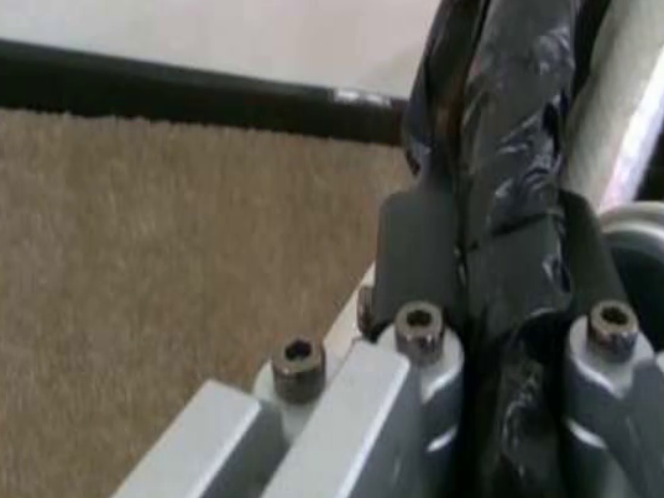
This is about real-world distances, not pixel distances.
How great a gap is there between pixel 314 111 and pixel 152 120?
0.442 ft

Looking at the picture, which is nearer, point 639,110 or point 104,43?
point 639,110

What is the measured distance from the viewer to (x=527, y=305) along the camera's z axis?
82mm

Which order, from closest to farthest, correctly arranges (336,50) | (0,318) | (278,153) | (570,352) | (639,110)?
1. (570,352)
2. (639,110)
3. (0,318)
4. (336,50)
5. (278,153)

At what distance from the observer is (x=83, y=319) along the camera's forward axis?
18.13 inches

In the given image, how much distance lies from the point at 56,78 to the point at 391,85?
26.7 cm

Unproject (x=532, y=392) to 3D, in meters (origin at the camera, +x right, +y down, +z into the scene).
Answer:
(0.028, 0.015, 0.082)

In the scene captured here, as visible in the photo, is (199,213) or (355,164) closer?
(199,213)

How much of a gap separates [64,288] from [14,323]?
0.113 ft

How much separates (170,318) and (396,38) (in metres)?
0.243

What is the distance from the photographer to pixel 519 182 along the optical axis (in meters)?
0.089

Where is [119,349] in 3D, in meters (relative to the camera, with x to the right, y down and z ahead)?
(-0.150, 0.052, 0.463)

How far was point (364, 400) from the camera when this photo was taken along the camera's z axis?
0.248 feet

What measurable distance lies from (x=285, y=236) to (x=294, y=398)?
0.450m

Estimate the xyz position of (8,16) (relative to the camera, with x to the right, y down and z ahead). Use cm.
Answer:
(-21.5, -11.8, 42.9)

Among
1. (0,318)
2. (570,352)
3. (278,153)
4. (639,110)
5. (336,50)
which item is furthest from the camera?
(278,153)

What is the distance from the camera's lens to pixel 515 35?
98 millimetres

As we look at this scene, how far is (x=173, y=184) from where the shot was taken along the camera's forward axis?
0.511 meters

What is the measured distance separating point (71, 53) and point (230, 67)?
113mm

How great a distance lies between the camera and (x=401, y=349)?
0.279 feet

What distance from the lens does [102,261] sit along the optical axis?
0.476m

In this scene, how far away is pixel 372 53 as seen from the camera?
0.505 meters

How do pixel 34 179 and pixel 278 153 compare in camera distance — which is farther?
pixel 278 153
